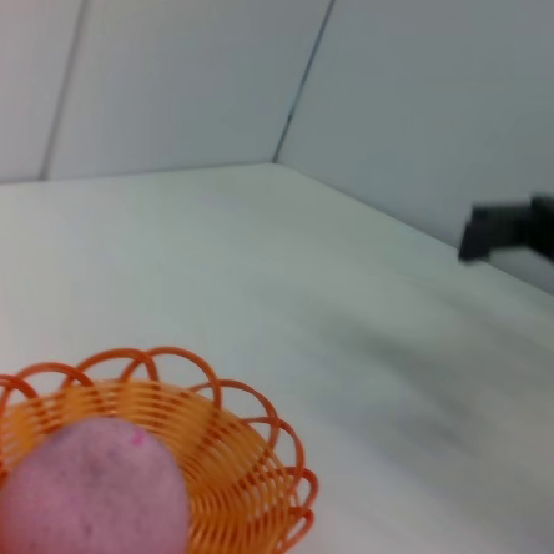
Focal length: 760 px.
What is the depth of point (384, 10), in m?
0.84
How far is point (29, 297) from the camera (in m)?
0.43
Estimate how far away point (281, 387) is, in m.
0.44
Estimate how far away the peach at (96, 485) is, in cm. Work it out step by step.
Real span ≈ 5.8 cm
Edges: (4, 485), (185, 485)
Span in the image = 185 - 4 = 181 px
Depth = focal length * real span / span in the image = 760 * 5.8 / 181 = 24.4 cm
